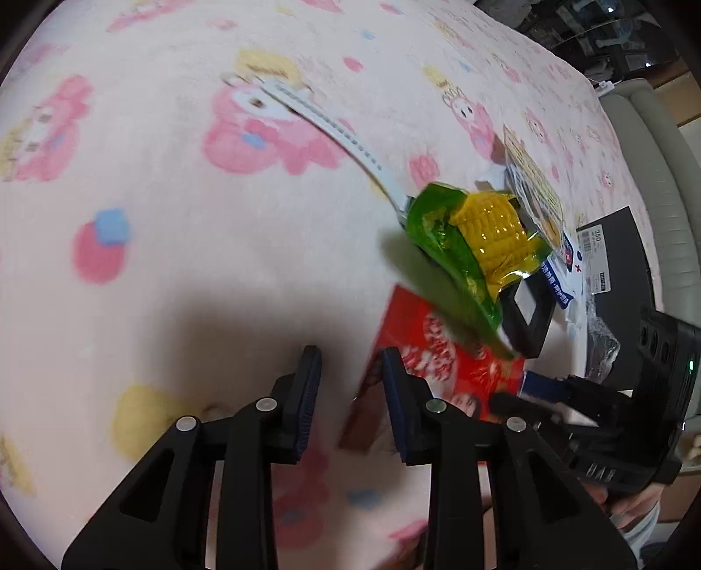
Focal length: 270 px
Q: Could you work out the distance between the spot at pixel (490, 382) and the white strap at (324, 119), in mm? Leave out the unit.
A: 189
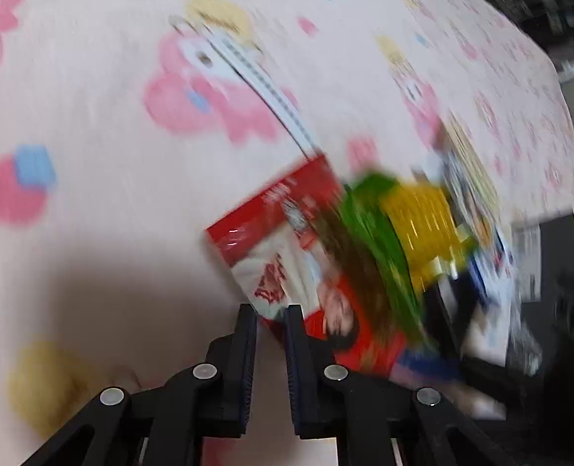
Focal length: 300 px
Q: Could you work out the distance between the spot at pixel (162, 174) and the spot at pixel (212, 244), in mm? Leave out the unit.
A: 32
